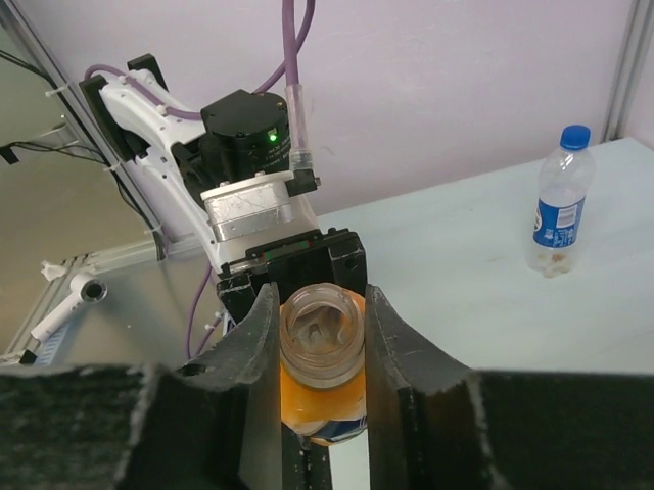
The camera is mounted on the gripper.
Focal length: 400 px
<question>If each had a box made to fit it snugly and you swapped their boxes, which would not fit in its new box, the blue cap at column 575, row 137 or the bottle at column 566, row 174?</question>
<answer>The bottle.</answer>
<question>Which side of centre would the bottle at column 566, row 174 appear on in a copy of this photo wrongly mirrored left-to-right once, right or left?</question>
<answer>Left.</answer>
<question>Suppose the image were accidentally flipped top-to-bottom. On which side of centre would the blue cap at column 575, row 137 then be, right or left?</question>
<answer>Right.</answer>
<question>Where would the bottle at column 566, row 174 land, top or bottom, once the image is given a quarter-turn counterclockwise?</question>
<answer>Top.</answer>
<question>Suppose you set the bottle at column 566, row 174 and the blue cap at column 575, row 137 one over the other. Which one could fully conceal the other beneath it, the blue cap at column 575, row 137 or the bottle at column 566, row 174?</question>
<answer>The bottle.</answer>
